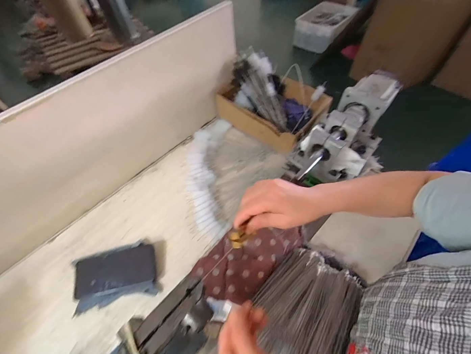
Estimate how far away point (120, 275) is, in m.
0.43
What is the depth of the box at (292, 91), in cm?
60.7
